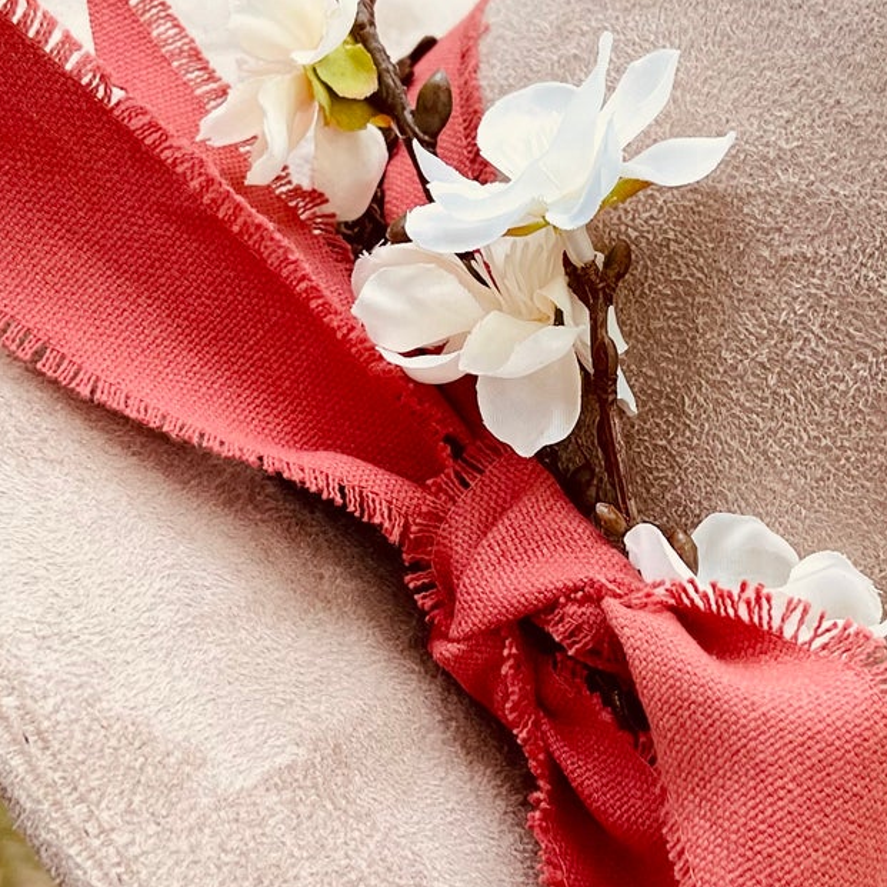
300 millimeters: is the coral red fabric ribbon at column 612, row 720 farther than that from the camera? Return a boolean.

True

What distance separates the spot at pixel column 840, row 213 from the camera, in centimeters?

39.2

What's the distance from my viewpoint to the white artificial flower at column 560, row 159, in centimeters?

37.8

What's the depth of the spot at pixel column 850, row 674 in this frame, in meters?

0.363

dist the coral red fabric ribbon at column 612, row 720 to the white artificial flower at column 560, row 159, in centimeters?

8.5

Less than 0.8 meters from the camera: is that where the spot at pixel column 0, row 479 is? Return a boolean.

True

